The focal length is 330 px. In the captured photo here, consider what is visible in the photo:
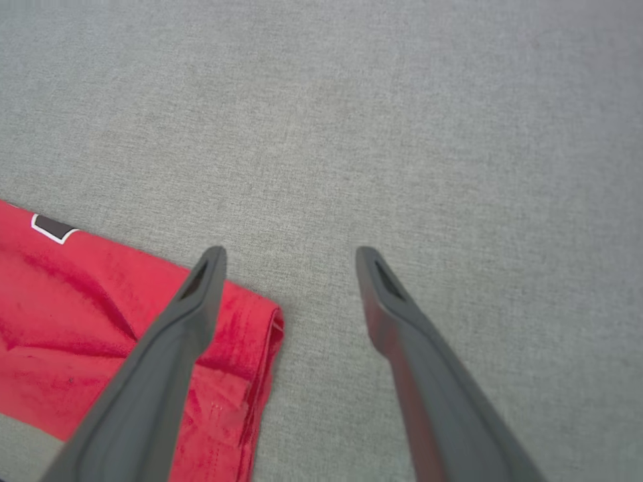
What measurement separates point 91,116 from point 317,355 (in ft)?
0.81

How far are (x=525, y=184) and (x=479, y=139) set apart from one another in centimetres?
3.9

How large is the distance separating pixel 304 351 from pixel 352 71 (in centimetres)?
19.4

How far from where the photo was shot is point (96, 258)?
0.19m

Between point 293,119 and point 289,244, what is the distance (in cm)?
9.0

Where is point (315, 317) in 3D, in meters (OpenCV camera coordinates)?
(-0.004, 0.044, 0.188)

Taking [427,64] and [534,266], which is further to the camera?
[427,64]

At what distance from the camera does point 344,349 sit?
184 millimetres

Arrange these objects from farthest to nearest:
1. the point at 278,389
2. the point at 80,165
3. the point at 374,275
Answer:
the point at 80,165 → the point at 278,389 → the point at 374,275

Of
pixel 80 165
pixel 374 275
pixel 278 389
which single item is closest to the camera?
pixel 374 275

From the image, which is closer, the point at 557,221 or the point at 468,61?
the point at 557,221

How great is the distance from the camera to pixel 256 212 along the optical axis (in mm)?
205

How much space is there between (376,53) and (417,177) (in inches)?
4.17

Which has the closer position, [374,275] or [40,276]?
[374,275]

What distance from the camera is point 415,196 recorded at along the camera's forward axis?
0.675ft

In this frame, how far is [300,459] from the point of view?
173 mm

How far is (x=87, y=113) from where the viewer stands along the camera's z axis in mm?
238

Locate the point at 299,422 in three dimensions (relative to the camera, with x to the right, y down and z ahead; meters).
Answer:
(-0.012, 0.098, 0.177)

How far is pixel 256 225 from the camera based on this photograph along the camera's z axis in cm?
20.3

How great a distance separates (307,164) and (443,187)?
0.09m

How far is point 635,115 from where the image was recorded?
8.82 inches

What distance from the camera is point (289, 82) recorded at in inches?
9.31

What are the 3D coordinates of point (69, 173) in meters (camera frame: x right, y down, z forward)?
(-0.187, -0.051, 0.222)
